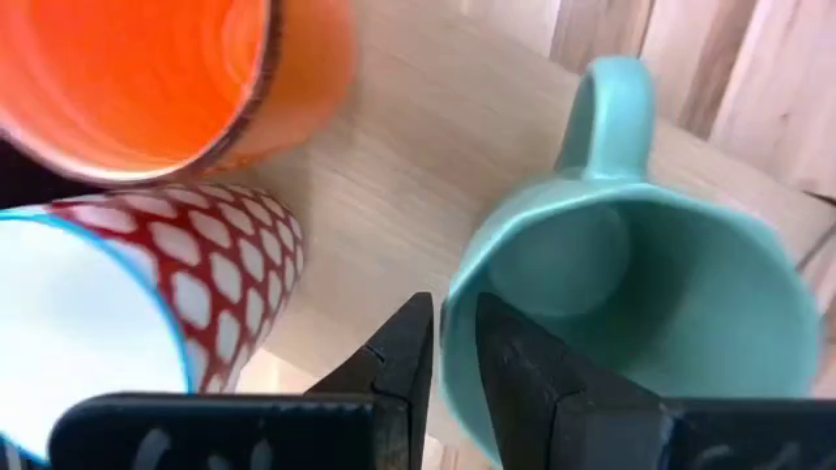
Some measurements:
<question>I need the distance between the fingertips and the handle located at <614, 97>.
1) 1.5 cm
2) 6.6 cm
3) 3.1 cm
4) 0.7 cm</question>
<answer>2) 6.6 cm</answer>
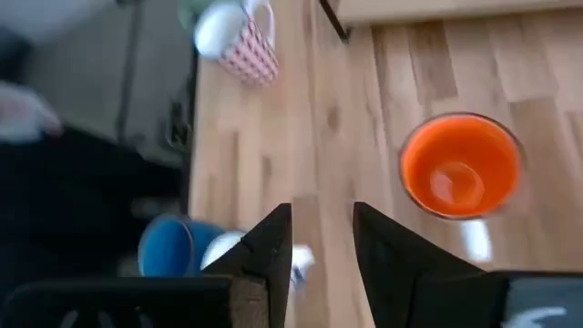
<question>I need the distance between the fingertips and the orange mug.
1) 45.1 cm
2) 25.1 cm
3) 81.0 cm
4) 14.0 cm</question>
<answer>2) 25.1 cm</answer>
